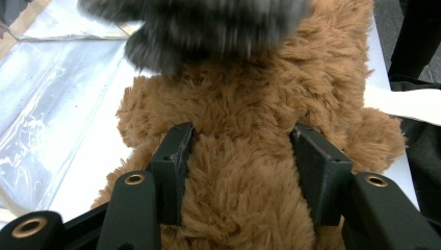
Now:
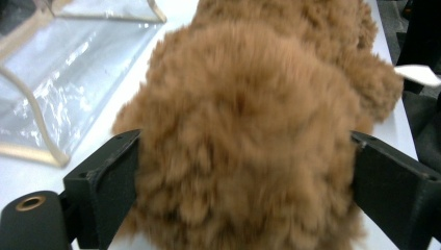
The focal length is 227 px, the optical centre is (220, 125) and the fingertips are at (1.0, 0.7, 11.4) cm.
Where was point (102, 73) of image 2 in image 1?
[73, 107]
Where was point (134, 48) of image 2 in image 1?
[105, 73]
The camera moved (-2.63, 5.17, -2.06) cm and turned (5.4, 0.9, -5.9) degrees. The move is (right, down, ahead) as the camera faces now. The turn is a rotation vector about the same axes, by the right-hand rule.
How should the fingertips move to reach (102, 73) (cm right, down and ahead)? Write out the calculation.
In image 1: (73, 107)
Lens distortion: small
Corrected for the turn = (73, 107) rotated by (-5.4, -0.9, 5.9) degrees = (70, 113)
Shift in y = 113 - 73 = 40 px
Pixels from centre = 113 - 125 = -12 px
Depth = (focal length · move down - pixels from centre · move ahead) / shift = (227 · 5.17 - (-12) · (-2.06)) / 40 = (1173.59 - 24.72) / 40 = 1148.87 / 40 = 28.7 cm
Right of the camera = (x - centre x) · depth / focal length = (102 - 220) · 28.7 / 227 = -14.9 cm
Down from the camera = (y - centre y) · depth / focal length = (73 - 125) · 28.7 / 227 = -6.6 cm
Offset = (right, down, depth) - fingertips = (-14.9, -6.6, 28.7) - (1.0, 0.7, 11.4) = (-15.9, -7.3, 17.3) cm
Would closing now pinch that exact spot? no
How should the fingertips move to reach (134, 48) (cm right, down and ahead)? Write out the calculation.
In image 1: (105, 73)
Lens distortion: small
Corrected for the turn = (105, 73) rotated by (-5.4, -0.9, 5.9) degrees = (108, 83)
Shift in y = 83 - 48 = 35 px
Pixels from centre = 83 - 125 = -42 px
Depth = (focal length · move down - pixels from centre · move ahead) / shift = (227 · 5.17 - (-42) · (-2.06)) / 35 = (1173.59 - 86.52) / 35 = 1087.07 / 35 = 31.1 cm
Right of the camera = (x - centre x) · depth / focal length = (134 - 220) · 31.1 / 227 = -11.8 cm
Down from the camera = (y - centre y) · depth / focal length = (48 - 125) · 31.1 / 227 = -10.5 cm
Offset = (right, down, depth) - fingertips = (-11.8, -10.5, 31.1) - (1.0, 0.7, 11.4) = (-12.8, -11.2, 19.7) cm
Would closing now pinch that exact spot? no
